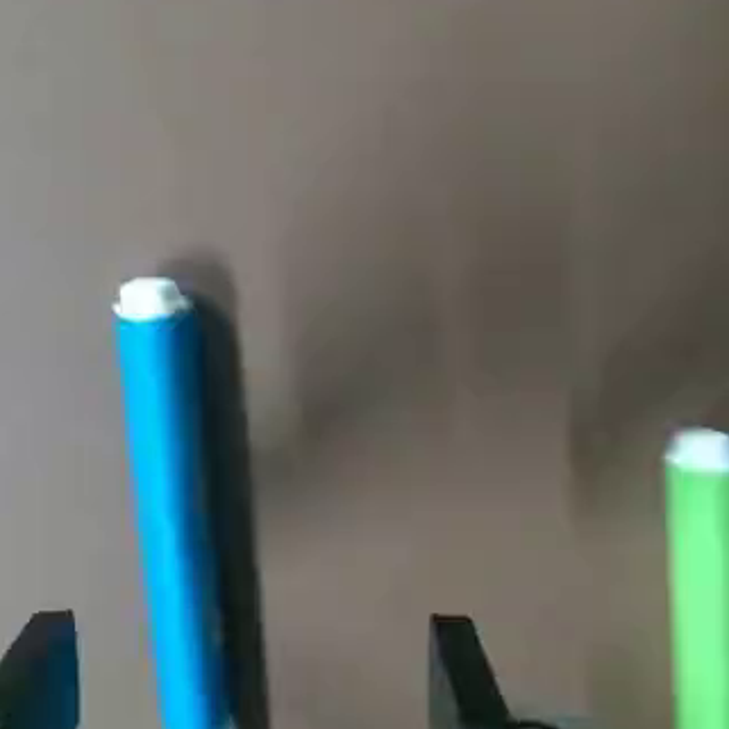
- If every pixel's x is replaced by the image width minus x, which side of the green marker at (709, 605) does the blue marker at (171, 512) land on, left or right?
- right
- Which half of the frame is the worse place to drop a tool that must not touch the blue marker at (171, 512), left or right?
- left
